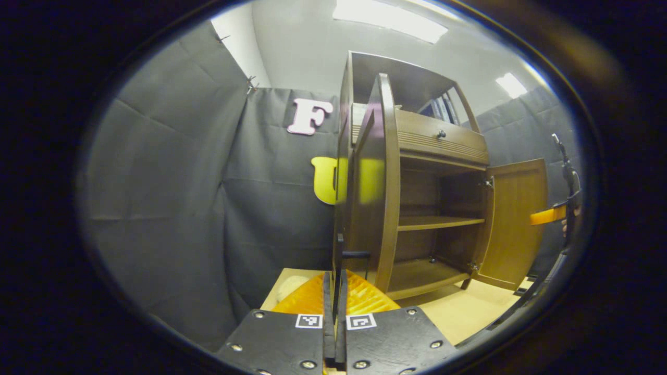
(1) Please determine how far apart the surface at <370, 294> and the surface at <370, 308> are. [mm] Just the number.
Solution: 18
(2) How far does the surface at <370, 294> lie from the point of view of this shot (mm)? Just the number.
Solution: 86
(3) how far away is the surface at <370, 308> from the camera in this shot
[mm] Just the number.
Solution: 68
